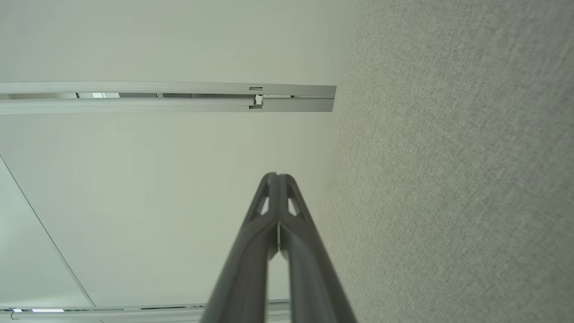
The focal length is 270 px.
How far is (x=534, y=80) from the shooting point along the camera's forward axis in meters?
0.12

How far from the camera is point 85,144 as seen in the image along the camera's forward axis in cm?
54.7

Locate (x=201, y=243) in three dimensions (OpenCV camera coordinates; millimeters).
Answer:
(-235, 227, 720)

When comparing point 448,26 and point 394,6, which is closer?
point 448,26

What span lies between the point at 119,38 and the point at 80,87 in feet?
0.43

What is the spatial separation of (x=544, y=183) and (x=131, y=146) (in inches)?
25.02

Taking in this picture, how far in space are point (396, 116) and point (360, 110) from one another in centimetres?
7.8

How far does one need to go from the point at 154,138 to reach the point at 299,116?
31.9cm

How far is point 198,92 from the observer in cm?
51.9

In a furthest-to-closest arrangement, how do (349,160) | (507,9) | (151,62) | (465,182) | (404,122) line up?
(151,62)
(349,160)
(404,122)
(465,182)
(507,9)

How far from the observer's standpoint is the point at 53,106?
1.631 feet

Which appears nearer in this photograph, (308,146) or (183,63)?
(183,63)

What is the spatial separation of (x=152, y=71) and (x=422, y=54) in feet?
1.55

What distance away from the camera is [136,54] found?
18.59 inches

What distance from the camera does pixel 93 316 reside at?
2.698 feet

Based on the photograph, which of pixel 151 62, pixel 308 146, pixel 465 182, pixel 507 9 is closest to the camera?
pixel 507 9

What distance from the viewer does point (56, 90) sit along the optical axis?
0.48 m

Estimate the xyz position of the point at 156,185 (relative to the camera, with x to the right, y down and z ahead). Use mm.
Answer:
(-312, 58, 617)

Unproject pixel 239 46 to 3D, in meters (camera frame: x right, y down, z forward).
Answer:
(-0.089, -0.214, 0.488)

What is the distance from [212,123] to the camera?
1.827 feet

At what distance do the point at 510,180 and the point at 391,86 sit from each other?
127mm

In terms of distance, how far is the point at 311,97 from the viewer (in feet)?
1.80

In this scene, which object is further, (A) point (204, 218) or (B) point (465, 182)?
(A) point (204, 218)
